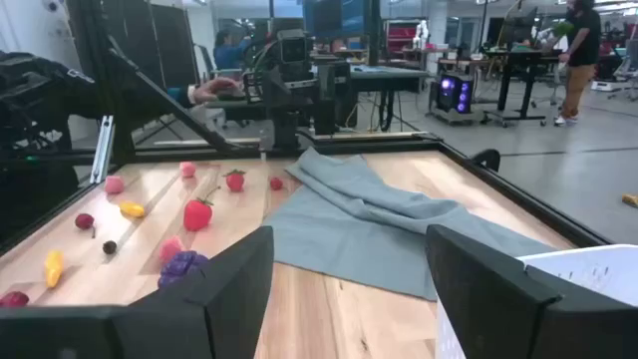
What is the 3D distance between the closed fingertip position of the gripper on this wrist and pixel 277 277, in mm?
271

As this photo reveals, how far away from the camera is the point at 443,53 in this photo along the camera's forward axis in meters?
4.97

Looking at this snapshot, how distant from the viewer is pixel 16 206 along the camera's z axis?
53.6cm

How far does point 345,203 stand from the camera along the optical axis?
50.9cm

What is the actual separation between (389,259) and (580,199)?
2.85 meters

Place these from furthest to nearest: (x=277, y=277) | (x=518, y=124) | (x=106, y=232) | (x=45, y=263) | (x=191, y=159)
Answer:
(x=518, y=124), (x=191, y=159), (x=106, y=232), (x=45, y=263), (x=277, y=277)

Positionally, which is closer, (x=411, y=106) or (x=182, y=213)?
(x=182, y=213)

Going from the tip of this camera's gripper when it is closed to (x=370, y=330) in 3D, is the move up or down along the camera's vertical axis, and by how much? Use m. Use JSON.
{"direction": "down", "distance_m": 0.116}

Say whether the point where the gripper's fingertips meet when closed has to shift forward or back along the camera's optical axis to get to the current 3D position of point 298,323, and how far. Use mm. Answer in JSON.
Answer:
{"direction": "forward", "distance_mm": 190}

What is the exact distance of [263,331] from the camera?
11.44 inches

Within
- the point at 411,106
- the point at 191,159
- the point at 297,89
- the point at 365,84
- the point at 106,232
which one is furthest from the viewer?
the point at 411,106

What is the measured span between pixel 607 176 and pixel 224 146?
11.665 ft

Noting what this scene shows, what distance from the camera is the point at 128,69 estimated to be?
648 millimetres

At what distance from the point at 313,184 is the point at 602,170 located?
3637 millimetres

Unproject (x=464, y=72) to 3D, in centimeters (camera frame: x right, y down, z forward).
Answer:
(228.5, -172.1, 508.5)

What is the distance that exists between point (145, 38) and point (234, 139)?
3616 millimetres

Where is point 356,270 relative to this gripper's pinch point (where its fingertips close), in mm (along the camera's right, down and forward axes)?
(31, 83, 258)

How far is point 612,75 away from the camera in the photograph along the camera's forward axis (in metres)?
4.68

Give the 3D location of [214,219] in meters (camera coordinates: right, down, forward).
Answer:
(-0.157, 0.058, 0.483)

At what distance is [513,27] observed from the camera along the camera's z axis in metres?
4.51

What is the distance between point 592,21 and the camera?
3696 millimetres

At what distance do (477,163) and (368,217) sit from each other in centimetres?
32.2

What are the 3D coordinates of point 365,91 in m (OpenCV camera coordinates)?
(0.168, -0.329, 1.185)

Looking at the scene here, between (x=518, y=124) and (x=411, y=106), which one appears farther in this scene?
(x=411, y=106)

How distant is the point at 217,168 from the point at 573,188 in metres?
3.06

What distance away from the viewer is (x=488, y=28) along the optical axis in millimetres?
4674

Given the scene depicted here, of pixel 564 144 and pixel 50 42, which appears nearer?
pixel 50 42
